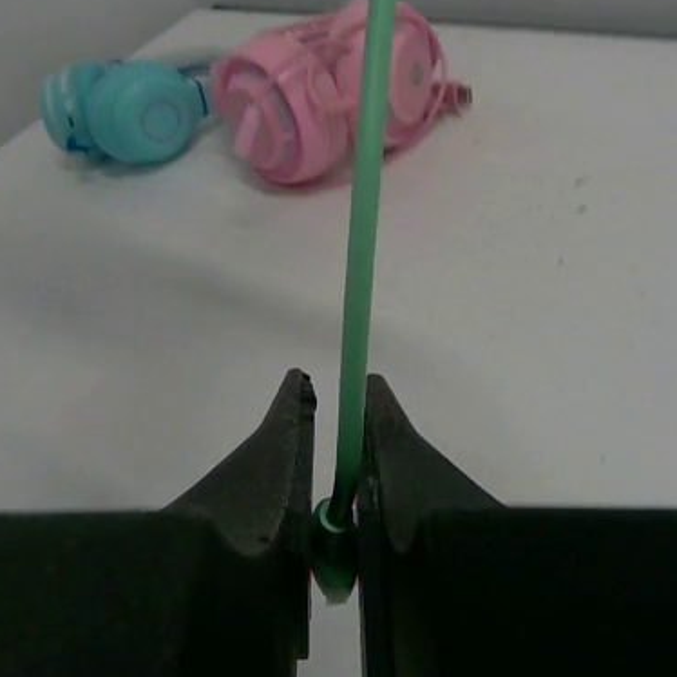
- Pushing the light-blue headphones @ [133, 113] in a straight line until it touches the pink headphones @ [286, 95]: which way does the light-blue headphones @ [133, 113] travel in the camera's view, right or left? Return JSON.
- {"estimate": "right"}
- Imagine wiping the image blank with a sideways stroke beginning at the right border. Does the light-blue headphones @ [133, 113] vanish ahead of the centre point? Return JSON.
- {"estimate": "no"}
